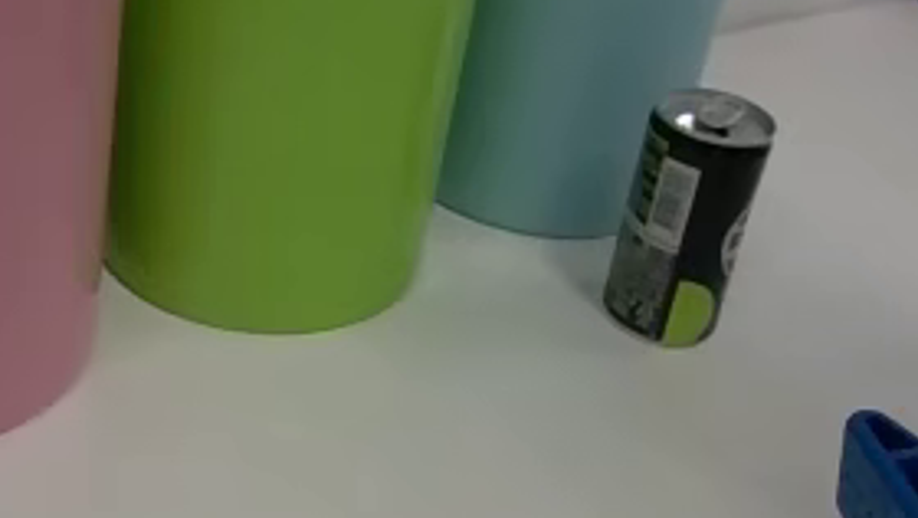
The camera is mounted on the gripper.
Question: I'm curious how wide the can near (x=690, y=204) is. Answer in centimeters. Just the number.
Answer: 4.8

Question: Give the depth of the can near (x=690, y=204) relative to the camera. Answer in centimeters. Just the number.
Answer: 52.7

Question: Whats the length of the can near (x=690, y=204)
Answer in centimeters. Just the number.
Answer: 10.8

